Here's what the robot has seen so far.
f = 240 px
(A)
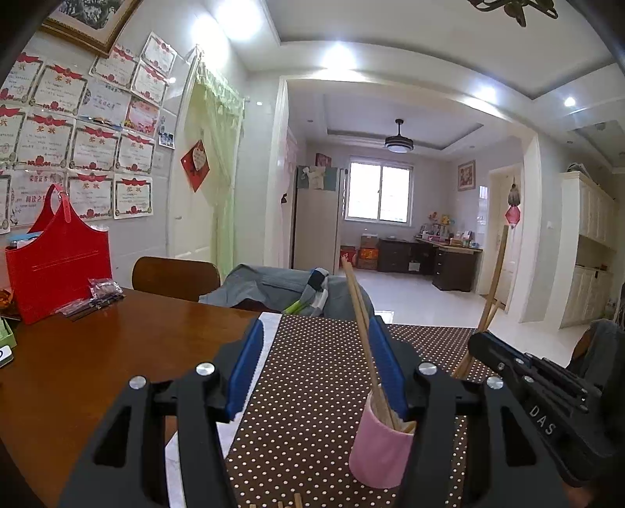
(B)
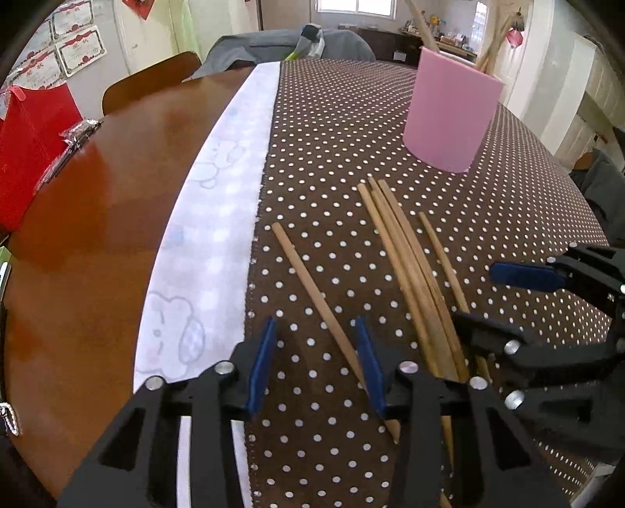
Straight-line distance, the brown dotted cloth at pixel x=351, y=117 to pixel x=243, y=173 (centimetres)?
about 15 cm
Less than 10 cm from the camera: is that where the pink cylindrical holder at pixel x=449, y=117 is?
no
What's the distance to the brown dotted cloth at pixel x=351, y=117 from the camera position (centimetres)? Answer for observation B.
about 24 cm
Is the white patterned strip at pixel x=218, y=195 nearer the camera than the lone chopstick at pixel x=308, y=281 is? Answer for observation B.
no
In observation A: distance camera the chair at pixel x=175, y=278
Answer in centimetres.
about 79 cm
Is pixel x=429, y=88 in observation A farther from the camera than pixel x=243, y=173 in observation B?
yes
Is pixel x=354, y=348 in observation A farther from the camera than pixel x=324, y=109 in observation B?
yes
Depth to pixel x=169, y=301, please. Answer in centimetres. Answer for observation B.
about 13 cm
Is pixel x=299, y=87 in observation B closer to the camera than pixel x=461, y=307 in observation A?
yes
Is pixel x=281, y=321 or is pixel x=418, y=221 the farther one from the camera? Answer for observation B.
pixel x=418, y=221
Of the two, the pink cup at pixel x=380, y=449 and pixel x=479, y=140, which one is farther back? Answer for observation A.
pixel x=479, y=140
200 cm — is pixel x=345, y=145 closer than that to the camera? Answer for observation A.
no
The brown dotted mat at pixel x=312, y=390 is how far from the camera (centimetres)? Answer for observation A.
about 33 cm
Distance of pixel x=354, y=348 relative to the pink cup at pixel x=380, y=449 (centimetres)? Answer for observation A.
about 32 cm
